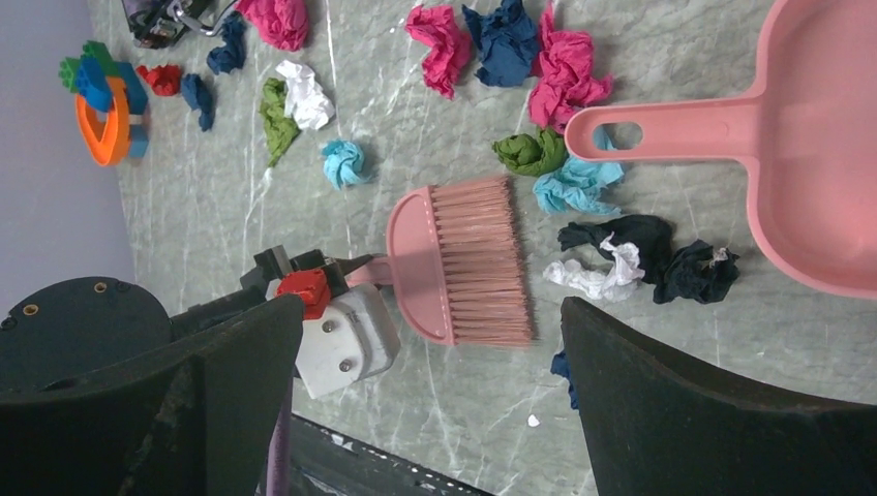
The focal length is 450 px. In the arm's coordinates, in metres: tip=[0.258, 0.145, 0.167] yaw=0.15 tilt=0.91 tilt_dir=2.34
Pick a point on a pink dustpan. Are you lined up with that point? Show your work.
Pink dustpan: at (817, 155)
Where the gripper would land if it went straight down: (583, 244)
Error right in the image: about 0.102 m
Error up in the image: about 0.050 m
Image right, in the arm's axes = (cos(yaw), sin(yaw)) = (cos(0.15), sin(0.15)) = (0.989, 0.149)
Image up, in the arm's axes = (-sin(yaw), cos(yaw)) = (-0.149, 0.989)
Move = error right * image right + error up * image up = 0.102 * (0.989, 0.149) + 0.050 * (-0.149, 0.989) = (0.093, 0.065) m
Target = tip + move = (0.258, 0.145) + (0.093, 0.065) = (0.351, 0.210) m
Length of the move = sqrt(0.093^2 + 0.065^2) = 0.113 m
Lined up (within 0.02 m)? 0.113 >= 0.02, so no
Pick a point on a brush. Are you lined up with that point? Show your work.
Brush: at (465, 259)
Where the gripper would land if it went straight down: (583, 244)
Error right in the image: about -0.088 m
Error up in the image: about -0.020 m
Image right, in the arm's axes = (cos(yaw), sin(yaw)) = (cos(0.15), sin(0.15)) = (0.989, 0.149)
Image up, in the arm's axes = (-sin(yaw), cos(yaw)) = (-0.149, 0.989)
Move = error right * image right + error up * image up = -0.088 * (0.989, 0.149) + (-0.020) * (-0.149, 0.989) = (-0.084, -0.033) m
Target = tip + move = (0.258, 0.145) + (-0.084, -0.033) = (0.174, 0.112) m
Length of the move = sqrt((-0.084)^2 + (-0.033)^2) = 0.090 m
Lined up (within 0.02 m)? 0.090 >= 0.02, so no
